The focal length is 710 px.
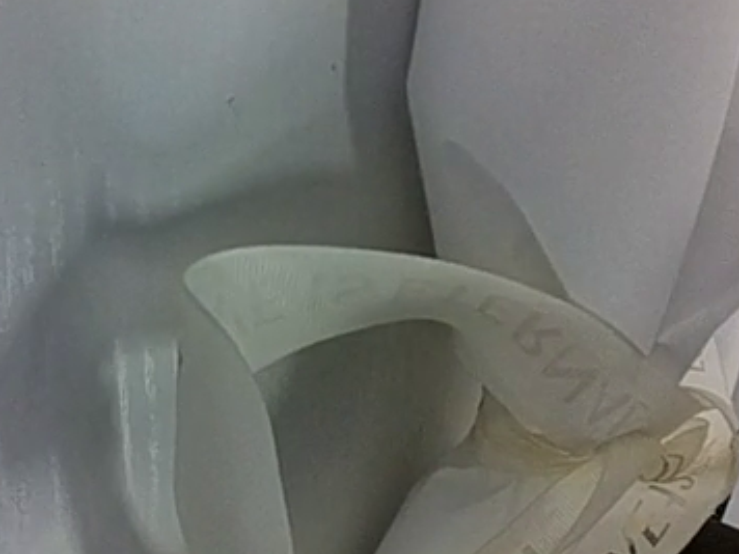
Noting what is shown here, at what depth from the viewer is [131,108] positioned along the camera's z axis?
0.323ft

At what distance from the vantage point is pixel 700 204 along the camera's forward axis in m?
0.12

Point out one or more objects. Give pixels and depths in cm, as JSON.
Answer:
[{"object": "ribbon", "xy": [551, 370], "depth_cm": 13.5}]

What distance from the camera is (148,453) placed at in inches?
4.65

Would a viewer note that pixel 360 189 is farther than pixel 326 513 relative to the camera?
No

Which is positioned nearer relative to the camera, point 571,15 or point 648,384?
point 571,15

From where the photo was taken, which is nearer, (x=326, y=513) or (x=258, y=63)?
(x=258, y=63)

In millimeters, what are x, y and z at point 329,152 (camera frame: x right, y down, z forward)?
(-8, -24, 133)

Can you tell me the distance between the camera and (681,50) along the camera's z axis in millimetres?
105

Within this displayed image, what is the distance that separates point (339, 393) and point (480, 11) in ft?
0.29

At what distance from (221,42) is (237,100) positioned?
10 millimetres

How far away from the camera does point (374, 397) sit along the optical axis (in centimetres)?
17.2

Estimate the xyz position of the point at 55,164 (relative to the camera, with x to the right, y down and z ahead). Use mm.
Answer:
(-44, -16, 91)

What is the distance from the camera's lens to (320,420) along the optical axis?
157mm

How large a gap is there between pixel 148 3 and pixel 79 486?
0.259 ft

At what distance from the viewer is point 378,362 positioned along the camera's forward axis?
0.554 feet

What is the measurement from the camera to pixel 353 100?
134 millimetres

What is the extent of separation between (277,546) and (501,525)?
71 mm
